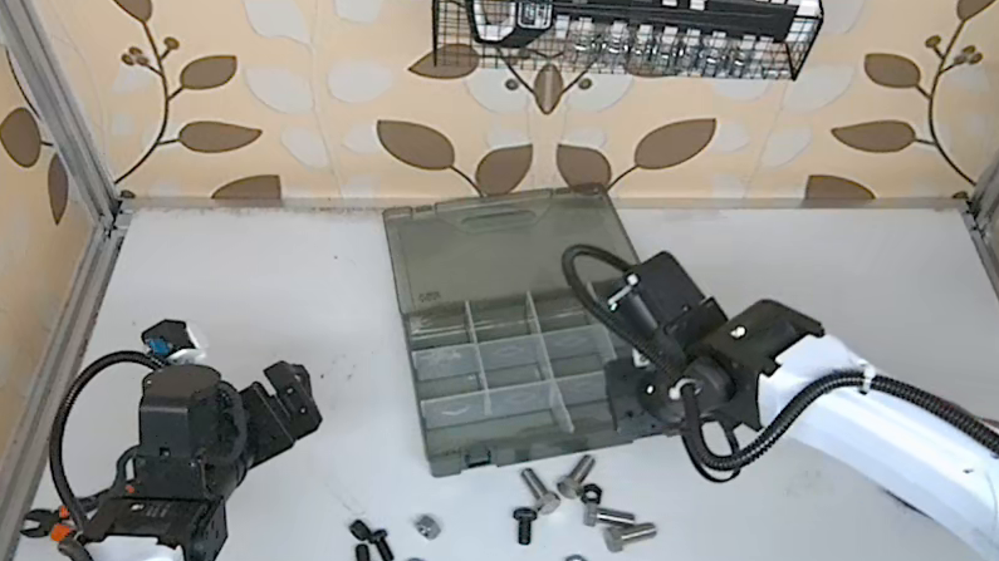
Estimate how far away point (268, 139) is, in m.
1.19
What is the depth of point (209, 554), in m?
0.64
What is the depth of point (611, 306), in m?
0.71
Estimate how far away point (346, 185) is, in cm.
124.9
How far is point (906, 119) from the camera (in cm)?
115.6
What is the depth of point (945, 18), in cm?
104.4
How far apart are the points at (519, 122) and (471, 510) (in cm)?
48.9
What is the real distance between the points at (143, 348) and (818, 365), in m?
0.52
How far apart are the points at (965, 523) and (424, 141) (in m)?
0.83
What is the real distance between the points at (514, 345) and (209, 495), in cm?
45.2
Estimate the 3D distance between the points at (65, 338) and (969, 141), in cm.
116.7
